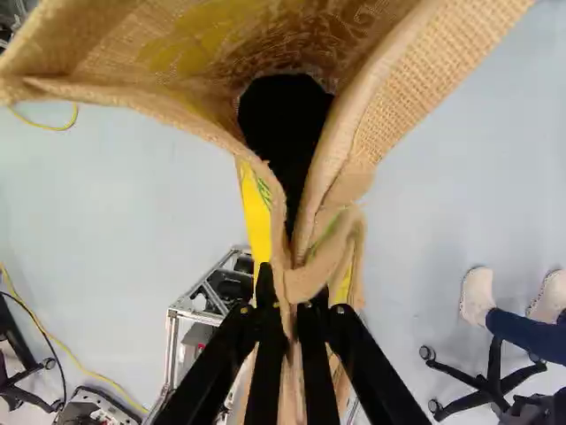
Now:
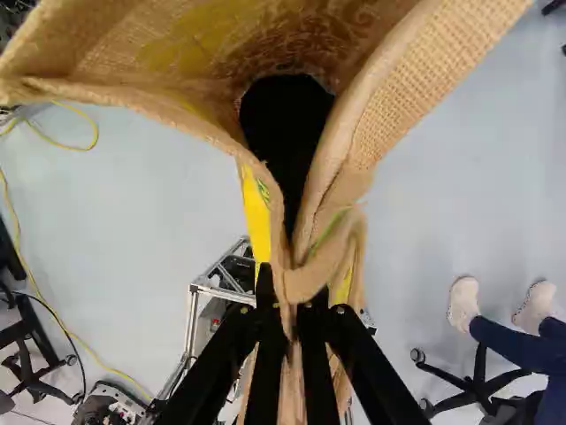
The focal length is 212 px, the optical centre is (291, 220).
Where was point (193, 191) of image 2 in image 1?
[182, 175]
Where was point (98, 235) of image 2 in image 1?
[77, 225]
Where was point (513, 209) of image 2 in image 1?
[529, 192]
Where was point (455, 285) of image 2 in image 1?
[468, 276]
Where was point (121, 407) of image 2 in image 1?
[104, 415]
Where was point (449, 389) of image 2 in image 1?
[461, 388]
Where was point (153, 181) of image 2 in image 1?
[137, 163]
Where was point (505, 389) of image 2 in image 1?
[521, 387]
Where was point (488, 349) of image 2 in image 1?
[504, 343]
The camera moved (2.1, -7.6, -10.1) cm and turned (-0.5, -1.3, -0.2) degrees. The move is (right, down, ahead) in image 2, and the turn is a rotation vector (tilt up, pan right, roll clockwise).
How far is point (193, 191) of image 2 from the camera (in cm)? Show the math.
Same point in image 1: (182, 175)
Lens distortion: small
With the camera's turn undone = (182, 175) rotated by (0.5, 1.3, 0.2) degrees = (188, 173)
Shift in y = 173 - 191 = -18 px
Pixels from centre = 173 - 220 = -47 px
Depth = (focal length * move down - pixels from centre * move ahead) / shift = (212 * (-7.6) - (-47) * (-10.1)) / (-18) = (-1611.2 - 474.7) / (-18) = -2085.9 / (-18) = 115.9 cm
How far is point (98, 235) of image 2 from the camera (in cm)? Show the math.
Same point in image 1: (77, 225)
Lens distortion: too large to triangulate
Depth by eye ~ 123.8 cm
